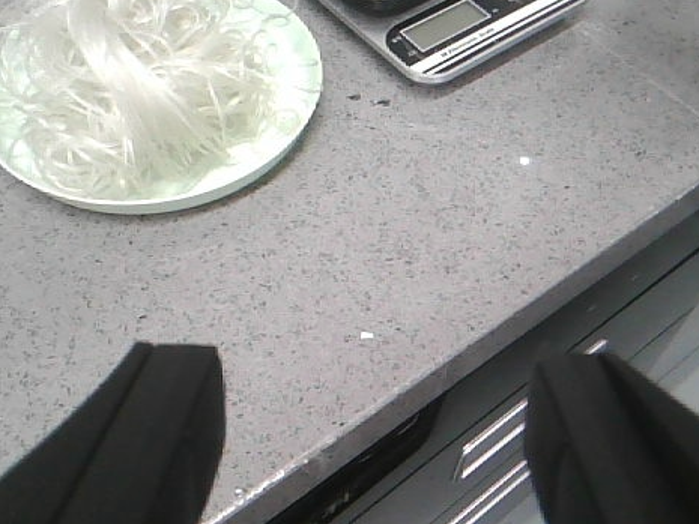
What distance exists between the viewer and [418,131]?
0.408 metres

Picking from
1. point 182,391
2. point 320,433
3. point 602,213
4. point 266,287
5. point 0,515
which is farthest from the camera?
point 602,213

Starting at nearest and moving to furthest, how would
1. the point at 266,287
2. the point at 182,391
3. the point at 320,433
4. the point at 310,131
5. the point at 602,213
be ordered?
the point at 182,391 < the point at 320,433 < the point at 266,287 < the point at 602,213 < the point at 310,131

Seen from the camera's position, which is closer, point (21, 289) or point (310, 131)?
point (21, 289)

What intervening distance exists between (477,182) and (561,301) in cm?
7.5

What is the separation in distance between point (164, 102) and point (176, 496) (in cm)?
28.1

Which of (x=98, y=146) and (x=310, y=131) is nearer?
(x=98, y=146)

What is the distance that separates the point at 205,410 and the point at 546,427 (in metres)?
0.047

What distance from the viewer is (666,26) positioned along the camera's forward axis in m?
0.462

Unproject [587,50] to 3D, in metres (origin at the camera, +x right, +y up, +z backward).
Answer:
(0.148, 0.132, -0.449)

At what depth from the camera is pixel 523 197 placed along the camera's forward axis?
0.381 m

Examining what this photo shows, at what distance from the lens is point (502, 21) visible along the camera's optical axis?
43.1 cm

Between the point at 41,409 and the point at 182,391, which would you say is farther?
the point at 41,409

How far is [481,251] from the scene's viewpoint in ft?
1.183

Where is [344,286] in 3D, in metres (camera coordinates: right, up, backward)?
(-0.002, -0.011, -0.349)

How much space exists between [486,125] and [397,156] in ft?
0.187

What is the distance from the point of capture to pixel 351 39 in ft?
1.485

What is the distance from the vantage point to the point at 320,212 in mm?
375

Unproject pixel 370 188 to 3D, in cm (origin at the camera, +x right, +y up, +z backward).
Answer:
(1.1, 3.9, -38.4)

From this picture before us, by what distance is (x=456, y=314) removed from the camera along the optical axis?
0.340 meters

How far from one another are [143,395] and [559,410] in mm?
54

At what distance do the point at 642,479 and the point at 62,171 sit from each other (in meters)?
0.339

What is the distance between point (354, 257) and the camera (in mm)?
359
